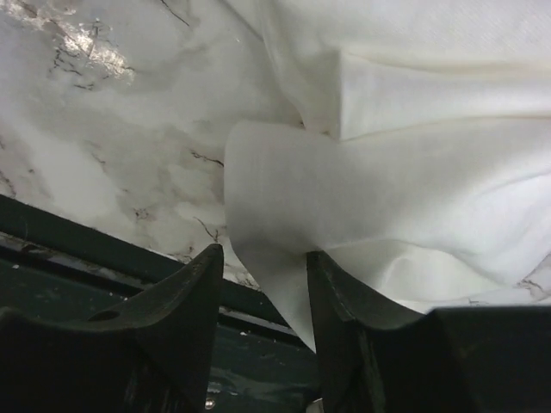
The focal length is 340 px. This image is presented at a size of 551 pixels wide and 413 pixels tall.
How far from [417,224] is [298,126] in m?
0.075

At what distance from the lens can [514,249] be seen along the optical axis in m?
0.126

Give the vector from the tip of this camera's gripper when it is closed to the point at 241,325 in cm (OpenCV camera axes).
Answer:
(-1.9, 6.0, 8.0)

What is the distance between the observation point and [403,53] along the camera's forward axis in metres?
0.104

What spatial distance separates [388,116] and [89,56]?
112 mm

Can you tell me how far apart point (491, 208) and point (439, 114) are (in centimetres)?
3.3

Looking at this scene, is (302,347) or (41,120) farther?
(302,347)

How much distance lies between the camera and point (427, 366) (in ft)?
0.120

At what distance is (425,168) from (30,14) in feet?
0.471

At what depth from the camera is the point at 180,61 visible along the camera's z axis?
0.438 ft

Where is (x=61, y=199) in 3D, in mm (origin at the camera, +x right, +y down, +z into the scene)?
(-100, -4, 155)

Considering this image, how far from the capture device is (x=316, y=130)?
0.407 ft

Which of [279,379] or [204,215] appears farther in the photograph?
[279,379]

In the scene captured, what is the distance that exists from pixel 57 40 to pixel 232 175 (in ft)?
0.264

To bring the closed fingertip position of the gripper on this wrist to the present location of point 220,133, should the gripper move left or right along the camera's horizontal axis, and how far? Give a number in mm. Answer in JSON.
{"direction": "left", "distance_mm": 20}

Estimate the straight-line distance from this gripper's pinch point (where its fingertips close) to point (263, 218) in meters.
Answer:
0.022

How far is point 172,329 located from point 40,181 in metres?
0.116

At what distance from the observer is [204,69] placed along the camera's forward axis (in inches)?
5.38

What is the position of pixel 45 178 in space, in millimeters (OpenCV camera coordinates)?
(-103, -13, 148)

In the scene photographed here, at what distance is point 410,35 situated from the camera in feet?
0.334

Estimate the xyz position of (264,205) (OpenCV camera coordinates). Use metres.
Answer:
(-0.005, -0.001, 0.131)

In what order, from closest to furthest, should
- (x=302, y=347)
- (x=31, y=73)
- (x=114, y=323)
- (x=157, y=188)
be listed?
(x=114, y=323) < (x=31, y=73) < (x=157, y=188) < (x=302, y=347)

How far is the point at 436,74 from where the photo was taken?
102 mm

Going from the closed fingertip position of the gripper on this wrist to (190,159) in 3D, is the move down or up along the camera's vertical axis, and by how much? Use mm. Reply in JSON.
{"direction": "up", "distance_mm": 42}

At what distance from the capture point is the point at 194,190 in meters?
0.165

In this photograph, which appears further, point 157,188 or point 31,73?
point 157,188

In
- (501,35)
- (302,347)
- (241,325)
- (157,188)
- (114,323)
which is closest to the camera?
(114,323)
